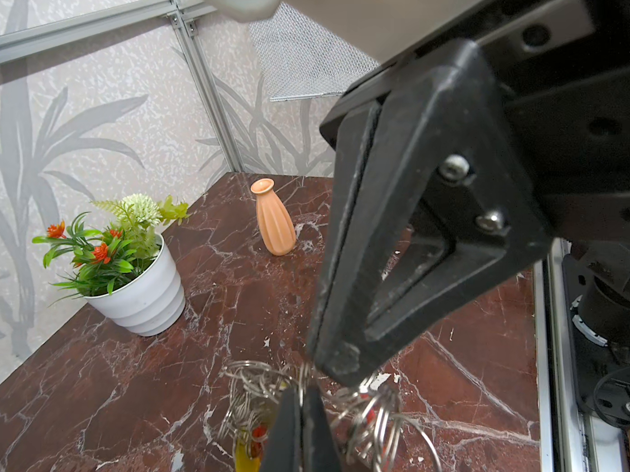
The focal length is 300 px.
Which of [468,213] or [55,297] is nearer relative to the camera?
[468,213]

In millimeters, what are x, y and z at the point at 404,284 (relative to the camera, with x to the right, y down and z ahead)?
(30, 15, 106)

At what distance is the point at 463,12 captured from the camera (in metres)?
0.09

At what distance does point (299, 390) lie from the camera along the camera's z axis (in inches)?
3.59

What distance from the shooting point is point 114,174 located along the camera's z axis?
61.4 centimetres

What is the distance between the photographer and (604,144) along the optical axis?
0.08m

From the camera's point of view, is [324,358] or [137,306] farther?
[137,306]

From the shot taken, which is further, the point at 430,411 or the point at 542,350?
the point at 542,350

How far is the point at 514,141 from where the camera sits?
8.7 cm

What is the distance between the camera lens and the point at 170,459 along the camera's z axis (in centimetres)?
34.2

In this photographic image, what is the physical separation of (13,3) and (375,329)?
703 mm

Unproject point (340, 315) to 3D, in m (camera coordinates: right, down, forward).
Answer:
(0.007, 0.020, 0.083)

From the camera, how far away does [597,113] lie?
73 millimetres

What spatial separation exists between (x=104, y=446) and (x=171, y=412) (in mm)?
85

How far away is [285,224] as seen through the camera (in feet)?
1.70

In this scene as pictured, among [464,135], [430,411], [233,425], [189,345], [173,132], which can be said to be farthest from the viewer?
[173,132]

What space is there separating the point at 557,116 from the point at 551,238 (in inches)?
1.48

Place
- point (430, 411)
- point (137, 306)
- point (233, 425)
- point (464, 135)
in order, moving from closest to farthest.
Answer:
point (464, 135) → point (430, 411) → point (233, 425) → point (137, 306)

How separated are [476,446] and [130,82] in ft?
2.61

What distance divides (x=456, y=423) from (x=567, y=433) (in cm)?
9.3

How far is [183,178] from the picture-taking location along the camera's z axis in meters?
0.76

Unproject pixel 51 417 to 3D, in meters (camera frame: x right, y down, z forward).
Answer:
(-0.366, 0.235, 0.409)

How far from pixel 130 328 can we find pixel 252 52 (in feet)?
1.90
